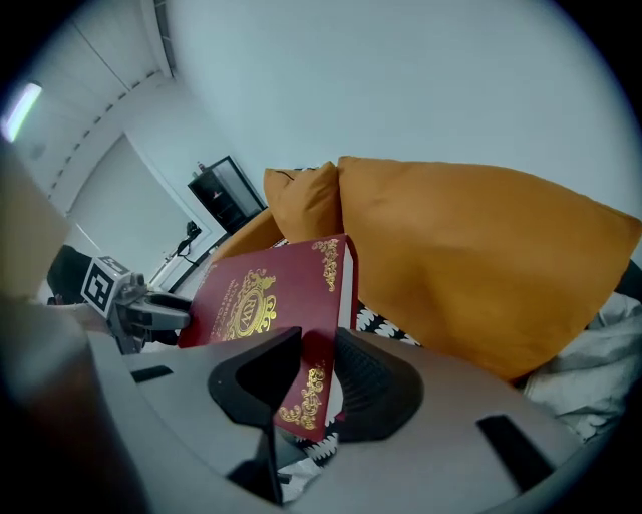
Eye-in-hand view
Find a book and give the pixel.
(262, 302)
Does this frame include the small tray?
No.
